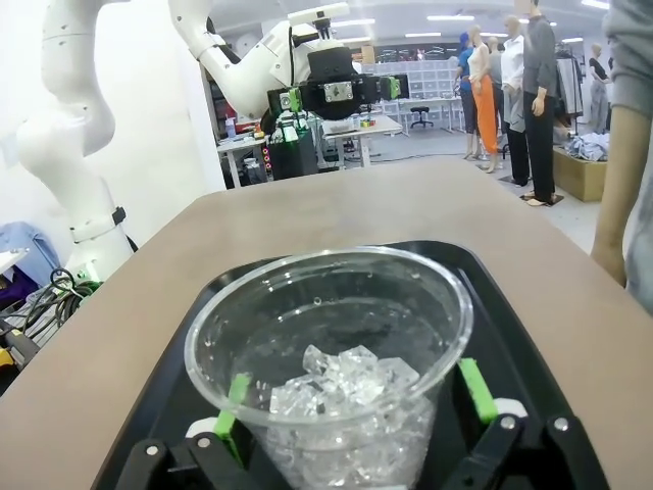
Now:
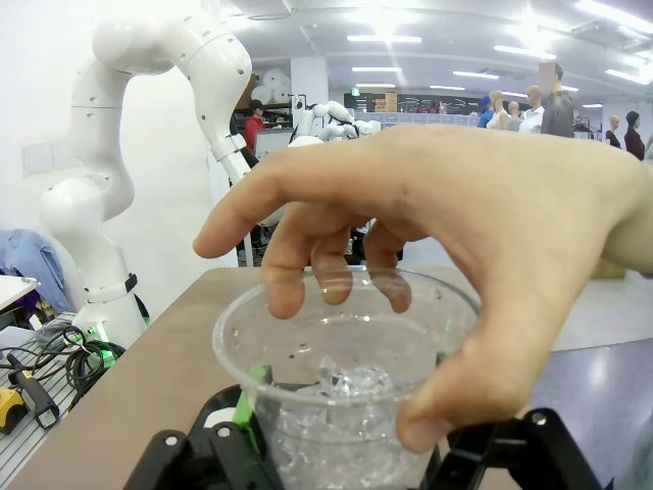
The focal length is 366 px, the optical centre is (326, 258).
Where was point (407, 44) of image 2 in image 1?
out of view
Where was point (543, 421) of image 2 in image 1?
on the gripper
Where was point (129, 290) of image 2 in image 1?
[117, 223]
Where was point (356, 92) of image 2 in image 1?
hidden
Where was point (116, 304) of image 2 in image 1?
[105, 239]
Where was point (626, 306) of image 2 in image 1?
[632, 227]
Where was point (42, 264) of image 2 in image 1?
[36, 252]
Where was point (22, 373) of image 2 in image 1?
[12, 332]
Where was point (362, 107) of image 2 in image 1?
hidden
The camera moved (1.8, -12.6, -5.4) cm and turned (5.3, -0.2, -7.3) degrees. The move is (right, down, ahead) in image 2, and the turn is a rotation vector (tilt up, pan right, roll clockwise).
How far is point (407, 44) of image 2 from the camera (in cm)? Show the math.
In image 1: out of view, so can't triangulate
Depth by eye ~ 446.1 cm
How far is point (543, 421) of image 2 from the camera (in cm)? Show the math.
In image 1: it moves with the camera, so can't triangulate
Depth by eye ~ 9.0 cm
